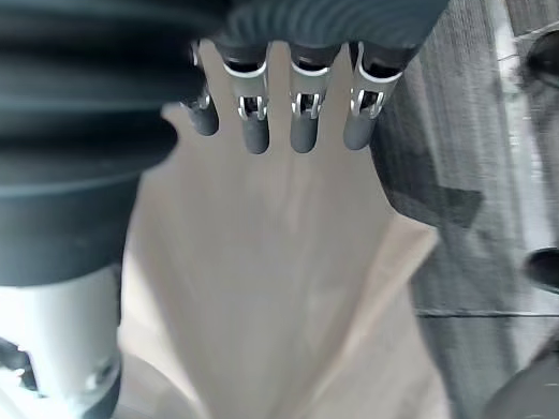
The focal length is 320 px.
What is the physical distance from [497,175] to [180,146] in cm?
53.0

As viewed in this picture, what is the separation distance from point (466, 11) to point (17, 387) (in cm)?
67.5

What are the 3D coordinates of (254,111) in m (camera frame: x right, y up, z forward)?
(-0.011, 0.042, 0.143)

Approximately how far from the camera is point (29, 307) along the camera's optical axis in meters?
0.06

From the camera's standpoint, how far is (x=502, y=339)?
0.61 meters

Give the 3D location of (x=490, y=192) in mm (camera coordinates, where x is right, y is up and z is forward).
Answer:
(367, 29, 564)

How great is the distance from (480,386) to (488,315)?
17.2 centimetres

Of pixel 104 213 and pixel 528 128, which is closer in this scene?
pixel 104 213

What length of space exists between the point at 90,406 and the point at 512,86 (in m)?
0.65

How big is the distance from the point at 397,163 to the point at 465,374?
0.47 m

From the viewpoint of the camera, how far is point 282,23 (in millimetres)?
69

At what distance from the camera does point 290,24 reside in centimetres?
7.0

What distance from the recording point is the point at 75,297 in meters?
0.07

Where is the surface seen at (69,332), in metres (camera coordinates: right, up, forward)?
(-0.044, -0.026, 0.068)

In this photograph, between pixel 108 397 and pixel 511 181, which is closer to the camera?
pixel 108 397

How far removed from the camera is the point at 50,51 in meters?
0.04

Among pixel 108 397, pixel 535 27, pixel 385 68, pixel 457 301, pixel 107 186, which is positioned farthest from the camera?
pixel 457 301

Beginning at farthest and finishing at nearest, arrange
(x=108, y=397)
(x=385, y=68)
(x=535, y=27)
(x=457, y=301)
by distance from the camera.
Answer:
(x=457, y=301) > (x=535, y=27) > (x=385, y=68) > (x=108, y=397)

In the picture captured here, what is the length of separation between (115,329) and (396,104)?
2.076ft

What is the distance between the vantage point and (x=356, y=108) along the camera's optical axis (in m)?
0.13

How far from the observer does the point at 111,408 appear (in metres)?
0.09

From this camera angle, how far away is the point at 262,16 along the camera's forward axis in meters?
0.07
